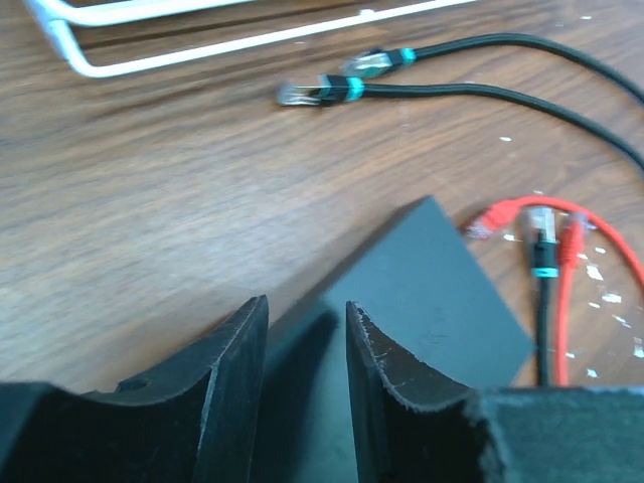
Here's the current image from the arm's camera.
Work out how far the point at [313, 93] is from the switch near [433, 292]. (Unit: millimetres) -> 112 millimetres
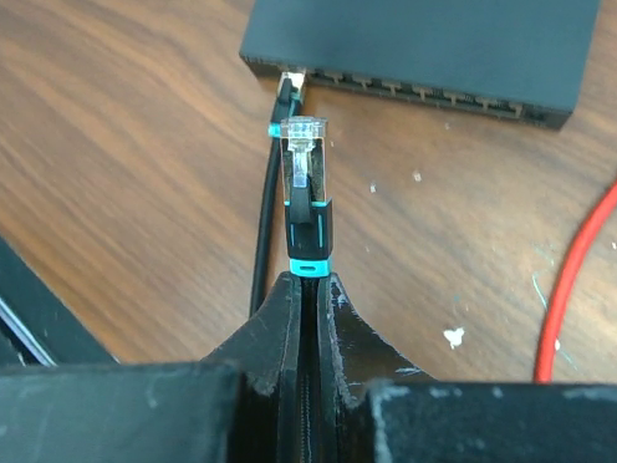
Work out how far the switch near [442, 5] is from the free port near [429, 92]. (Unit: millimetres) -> 41 millimetres
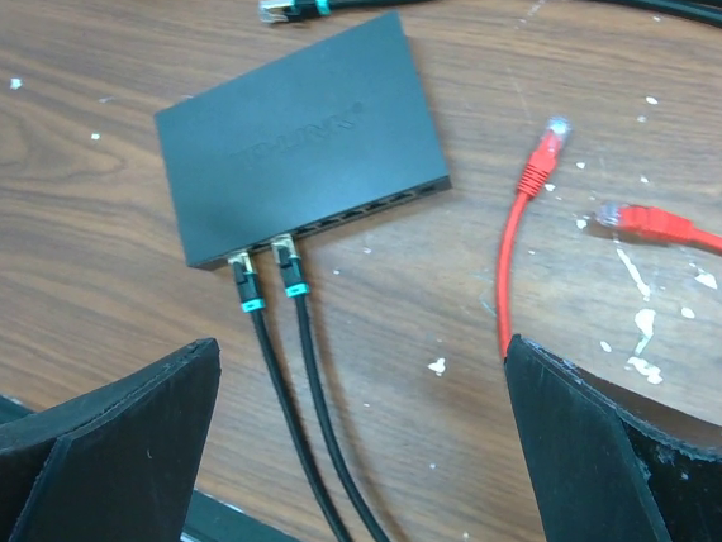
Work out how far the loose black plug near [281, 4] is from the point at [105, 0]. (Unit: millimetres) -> 146 millimetres
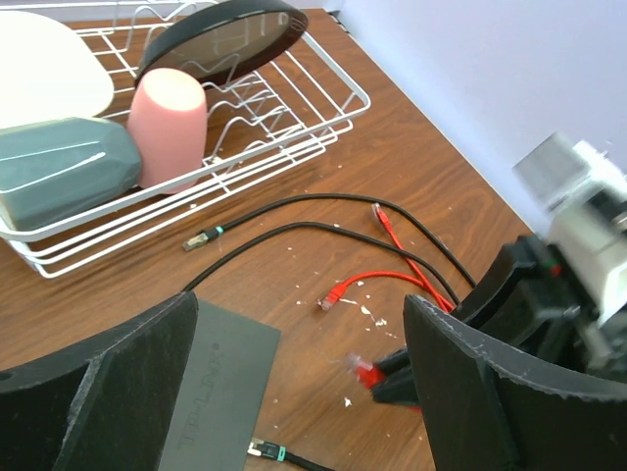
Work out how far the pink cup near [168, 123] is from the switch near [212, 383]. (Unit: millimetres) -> 224 millimetres
